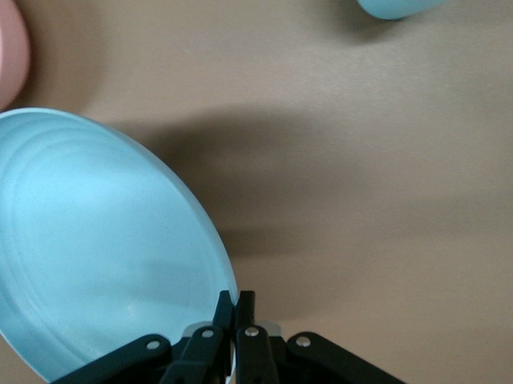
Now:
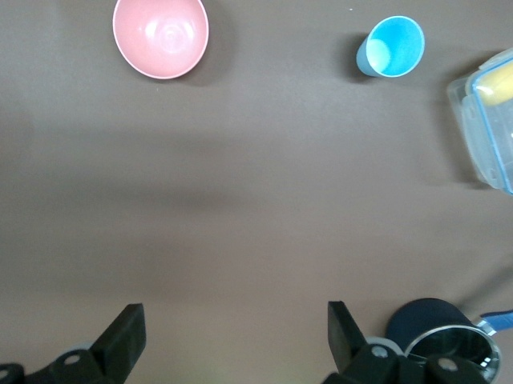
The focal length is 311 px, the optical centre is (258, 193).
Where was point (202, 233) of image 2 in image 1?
hidden
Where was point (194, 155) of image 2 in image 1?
hidden
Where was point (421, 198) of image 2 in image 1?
out of view
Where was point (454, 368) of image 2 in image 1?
on the gripper
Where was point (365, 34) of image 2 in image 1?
out of view
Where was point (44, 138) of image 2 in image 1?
out of view
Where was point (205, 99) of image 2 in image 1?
hidden
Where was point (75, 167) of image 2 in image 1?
out of view
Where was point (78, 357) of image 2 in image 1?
on the gripper
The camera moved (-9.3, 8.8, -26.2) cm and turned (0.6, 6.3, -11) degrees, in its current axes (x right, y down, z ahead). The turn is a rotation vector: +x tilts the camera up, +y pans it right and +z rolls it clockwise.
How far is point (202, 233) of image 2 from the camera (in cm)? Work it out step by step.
Same point in image 1: hidden, so can't triangulate
Depth by eye ~ 56.9 cm
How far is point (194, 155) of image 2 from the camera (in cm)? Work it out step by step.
Same point in image 1: hidden, so can't triangulate
Depth by eye ~ 53.4 cm
